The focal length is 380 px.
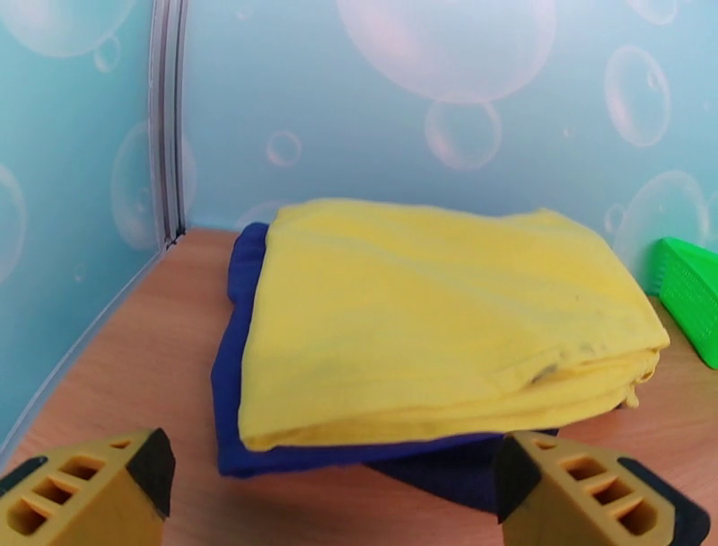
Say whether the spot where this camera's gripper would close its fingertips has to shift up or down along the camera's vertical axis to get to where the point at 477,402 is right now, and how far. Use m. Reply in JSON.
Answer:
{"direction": "down", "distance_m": 0.022}

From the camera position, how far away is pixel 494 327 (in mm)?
224

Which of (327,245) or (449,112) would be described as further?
(449,112)

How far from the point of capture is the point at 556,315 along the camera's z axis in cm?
23.3

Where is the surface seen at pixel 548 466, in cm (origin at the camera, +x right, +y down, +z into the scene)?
(4.8, 4.2, 6.6)

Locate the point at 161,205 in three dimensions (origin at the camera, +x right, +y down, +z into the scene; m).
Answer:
(-0.245, -0.099, 0.478)

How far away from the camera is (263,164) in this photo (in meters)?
0.484

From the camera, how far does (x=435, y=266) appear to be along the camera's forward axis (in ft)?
0.929

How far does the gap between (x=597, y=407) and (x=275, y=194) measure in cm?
45.1

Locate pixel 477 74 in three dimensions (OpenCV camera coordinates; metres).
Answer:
(0.175, -0.251, 0.393)

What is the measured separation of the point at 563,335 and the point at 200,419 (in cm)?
25.2

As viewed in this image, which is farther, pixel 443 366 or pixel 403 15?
pixel 403 15

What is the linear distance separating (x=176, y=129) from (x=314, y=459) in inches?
17.78

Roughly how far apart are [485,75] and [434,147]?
0.396 feet

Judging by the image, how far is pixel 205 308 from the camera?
0.342 metres

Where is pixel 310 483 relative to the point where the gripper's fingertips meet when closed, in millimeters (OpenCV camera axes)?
(-19, 77, 113)

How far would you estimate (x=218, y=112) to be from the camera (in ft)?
1.489

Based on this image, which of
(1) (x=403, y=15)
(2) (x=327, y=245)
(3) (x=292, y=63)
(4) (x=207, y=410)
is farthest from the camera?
(3) (x=292, y=63)

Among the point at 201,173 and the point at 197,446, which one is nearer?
the point at 197,446

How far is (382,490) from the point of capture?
202 mm

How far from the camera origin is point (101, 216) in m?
0.362

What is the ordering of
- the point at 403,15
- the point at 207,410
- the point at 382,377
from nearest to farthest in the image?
the point at 382,377 < the point at 207,410 < the point at 403,15

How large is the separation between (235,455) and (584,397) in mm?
232

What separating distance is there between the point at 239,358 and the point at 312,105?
344 millimetres

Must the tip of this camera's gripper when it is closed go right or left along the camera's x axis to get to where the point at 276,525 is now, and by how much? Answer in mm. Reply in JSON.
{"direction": "left", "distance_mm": 36}

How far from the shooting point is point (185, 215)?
528 mm

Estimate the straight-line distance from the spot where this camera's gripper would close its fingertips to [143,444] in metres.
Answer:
0.053
